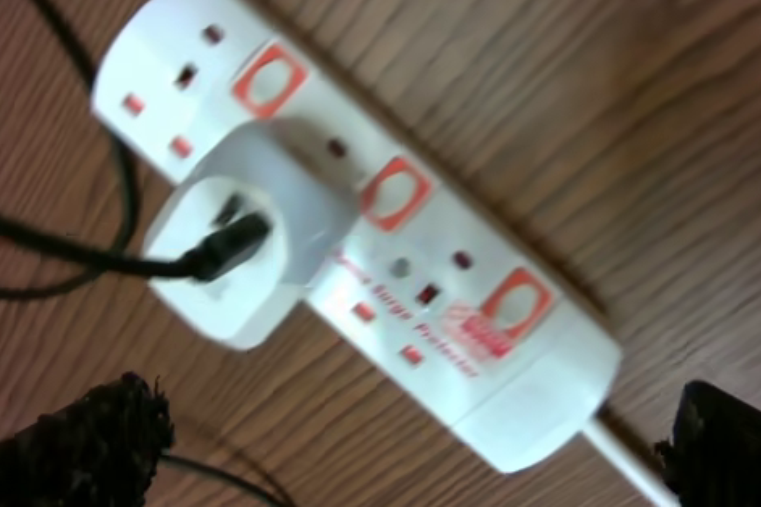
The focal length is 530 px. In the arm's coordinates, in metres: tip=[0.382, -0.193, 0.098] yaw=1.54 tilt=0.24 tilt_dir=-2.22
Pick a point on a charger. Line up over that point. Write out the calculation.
Charger: pixel (227, 244)
Where the gripper would land: (473, 251)
Error right in the image ~ -0.056 m
Error up in the image ~ 0.016 m
Image right, in the arm's axes = (cos(yaw), sin(yaw)) = (cos(1.54), sin(1.54)) = (0.031, 1.000)
Image up, in the arm's axes = (-sin(yaw), cos(yaw)) = (-1.000, 0.031)
Move = error right * image right + error up * image up = -0.056 * (0.031, 1.000) + 0.016 * (-1.000, 0.031) = (-0.018, -0.056) m
Goal = tip + move = (0.382, -0.193) + (-0.018, -0.056) = (0.364, -0.249) m
Length of the move = sqrt((-0.018)**2 + (-0.056)**2) = 0.059 m
Lined up before the move (within 0.02 m)? 0.059 >= 0.02, so no
